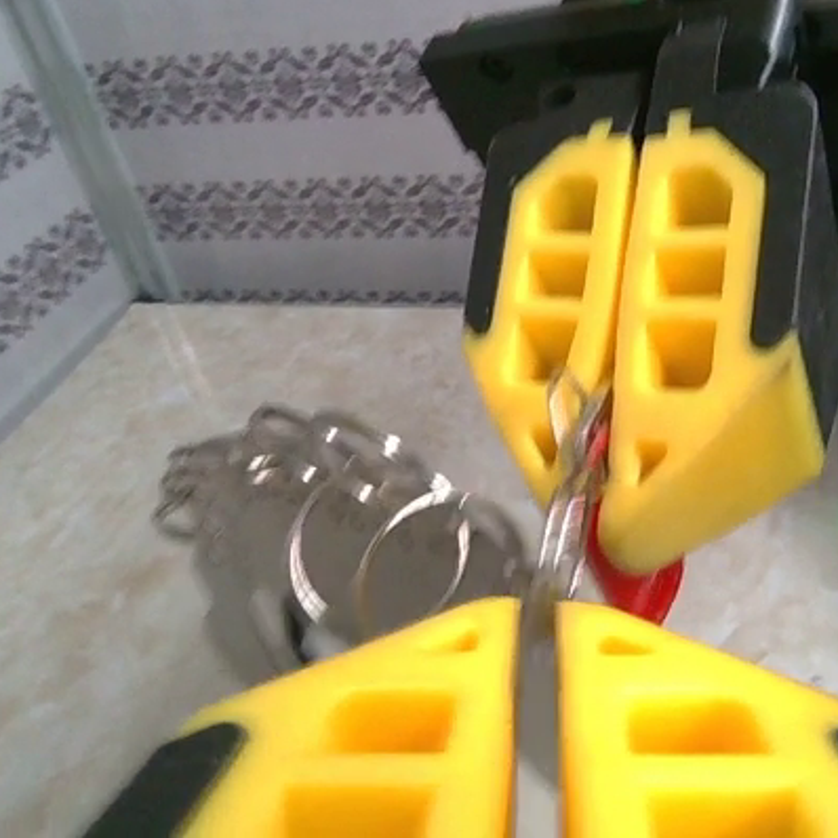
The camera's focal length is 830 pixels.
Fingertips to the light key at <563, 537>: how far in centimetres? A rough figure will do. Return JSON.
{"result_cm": 2}

